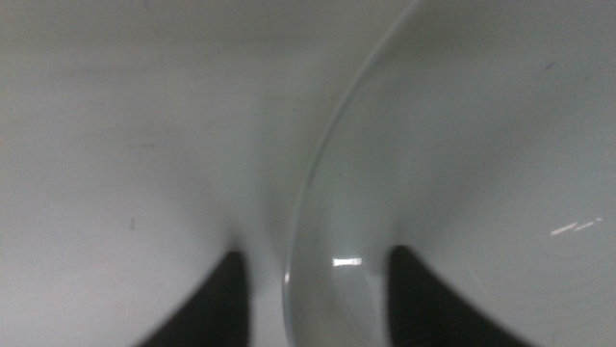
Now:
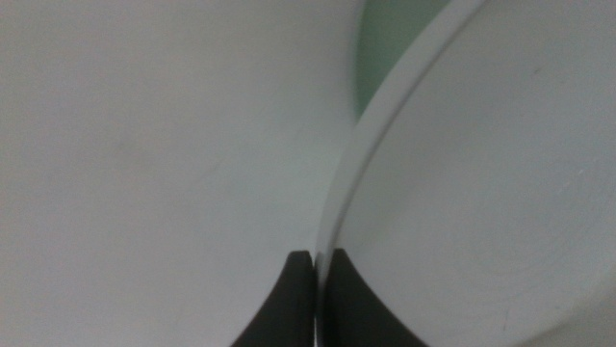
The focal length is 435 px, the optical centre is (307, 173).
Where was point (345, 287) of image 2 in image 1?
on the gripper
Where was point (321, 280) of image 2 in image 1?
on the gripper
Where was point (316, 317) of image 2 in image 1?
on the gripper
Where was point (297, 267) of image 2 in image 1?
on the gripper
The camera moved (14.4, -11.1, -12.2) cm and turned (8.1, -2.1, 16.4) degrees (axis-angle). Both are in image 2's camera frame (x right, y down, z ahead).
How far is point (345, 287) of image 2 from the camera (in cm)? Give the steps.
In image 1: it moves with the camera, so can't triangulate
Depth by eye ≈ 9.5 cm
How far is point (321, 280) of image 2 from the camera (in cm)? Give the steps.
In image 1: it moves with the camera, so can't triangulate
Depth by eye ≈ 10.9 cm
